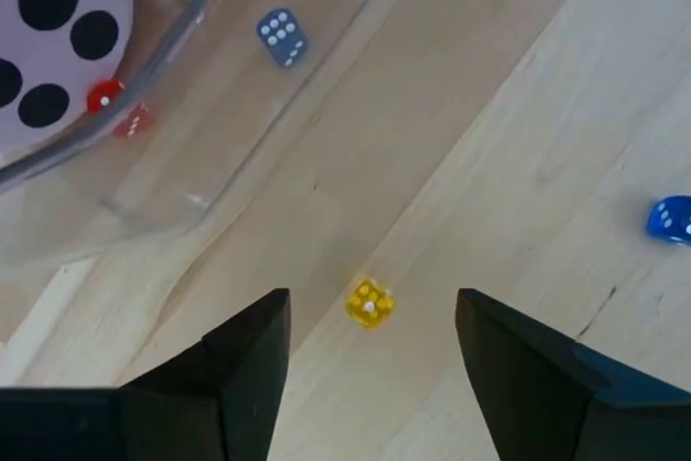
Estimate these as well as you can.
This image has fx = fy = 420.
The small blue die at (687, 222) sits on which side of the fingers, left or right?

Right.

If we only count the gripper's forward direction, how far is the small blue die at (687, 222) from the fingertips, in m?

0.028 m.

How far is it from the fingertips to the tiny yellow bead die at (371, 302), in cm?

3.4 cm.

